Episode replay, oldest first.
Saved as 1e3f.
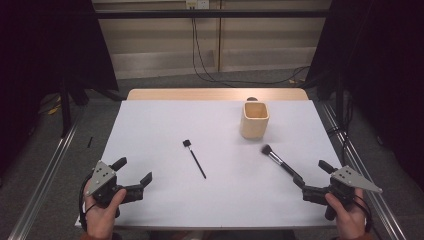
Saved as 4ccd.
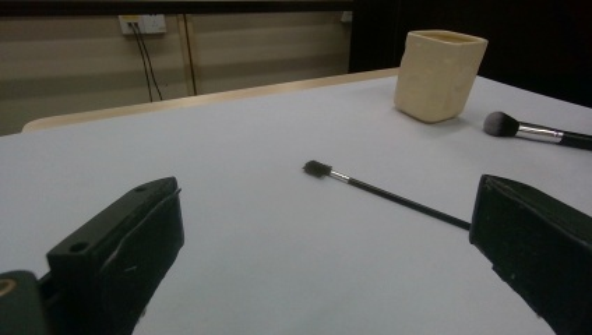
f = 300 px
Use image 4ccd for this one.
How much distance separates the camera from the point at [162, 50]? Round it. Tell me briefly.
Somewhere near 1.34 m.

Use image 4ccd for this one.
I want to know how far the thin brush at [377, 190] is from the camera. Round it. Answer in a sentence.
The thin brush at [377, 190] sits about 0.28 m away.

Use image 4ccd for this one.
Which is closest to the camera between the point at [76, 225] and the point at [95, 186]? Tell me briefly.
The point at [76, 225], I think.

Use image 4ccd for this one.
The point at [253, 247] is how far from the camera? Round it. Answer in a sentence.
That's 0.23 m.

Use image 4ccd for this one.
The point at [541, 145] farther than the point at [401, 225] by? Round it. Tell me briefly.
About 0.13 m further away.

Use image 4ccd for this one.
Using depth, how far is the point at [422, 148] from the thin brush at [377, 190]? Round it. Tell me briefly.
Somewhere around 0.12 m.

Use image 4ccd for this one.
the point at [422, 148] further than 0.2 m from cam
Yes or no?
yes

